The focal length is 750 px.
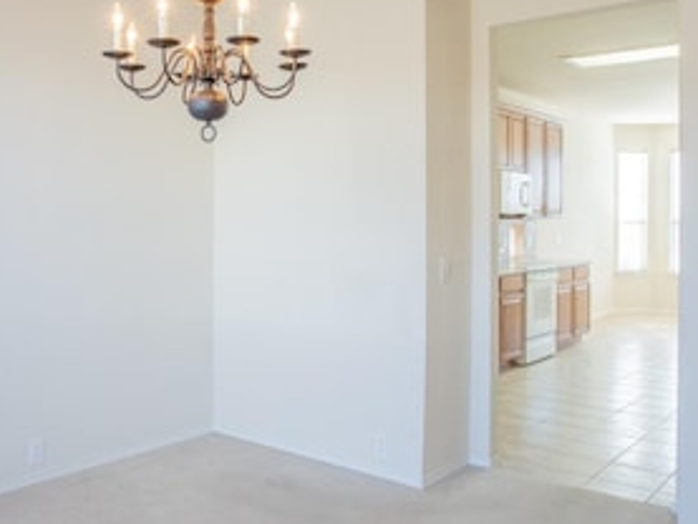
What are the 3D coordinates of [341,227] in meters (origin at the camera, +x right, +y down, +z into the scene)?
(-0.07, -0.20, 4.36)

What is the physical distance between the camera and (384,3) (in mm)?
4117

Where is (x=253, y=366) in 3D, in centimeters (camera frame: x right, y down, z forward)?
(-63, 66, 478)

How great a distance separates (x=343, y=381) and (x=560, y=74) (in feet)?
13.9

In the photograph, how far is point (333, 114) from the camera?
4.35 meters

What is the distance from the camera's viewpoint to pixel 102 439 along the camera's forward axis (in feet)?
13.9

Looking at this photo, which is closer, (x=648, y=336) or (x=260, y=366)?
(x=260, y=366)

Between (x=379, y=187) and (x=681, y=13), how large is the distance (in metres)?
1.61

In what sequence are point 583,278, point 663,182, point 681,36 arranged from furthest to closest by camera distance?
1. point 663,182
2. point 583,278
3. point 681,36

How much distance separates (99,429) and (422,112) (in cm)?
254

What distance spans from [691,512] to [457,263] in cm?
160

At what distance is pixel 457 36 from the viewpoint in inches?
171

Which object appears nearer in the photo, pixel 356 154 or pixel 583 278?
pixel 356 154

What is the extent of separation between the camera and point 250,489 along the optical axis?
13.1 ft

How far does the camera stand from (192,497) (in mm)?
3824

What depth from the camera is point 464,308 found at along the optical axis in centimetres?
449

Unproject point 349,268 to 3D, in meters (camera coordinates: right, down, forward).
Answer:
(-0.03, 0.03, 4.34)

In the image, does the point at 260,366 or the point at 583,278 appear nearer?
the point at 260,366

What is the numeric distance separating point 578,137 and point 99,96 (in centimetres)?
737

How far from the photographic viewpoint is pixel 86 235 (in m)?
4.08

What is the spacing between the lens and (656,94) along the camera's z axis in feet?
28.7

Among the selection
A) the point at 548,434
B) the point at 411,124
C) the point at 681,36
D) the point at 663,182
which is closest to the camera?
the point at 681,36

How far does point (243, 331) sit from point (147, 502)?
4.53 ft
